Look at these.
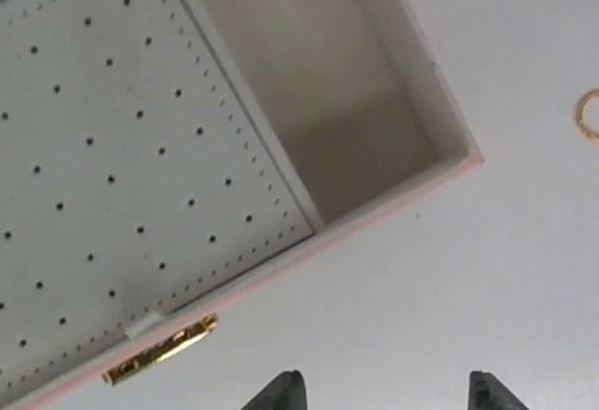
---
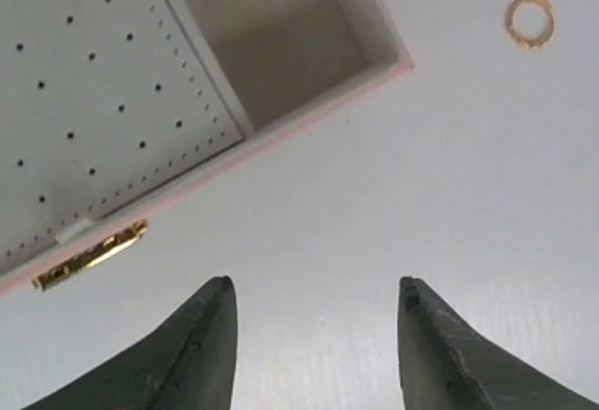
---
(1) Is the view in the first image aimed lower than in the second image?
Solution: no
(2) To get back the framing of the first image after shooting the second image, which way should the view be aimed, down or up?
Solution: up
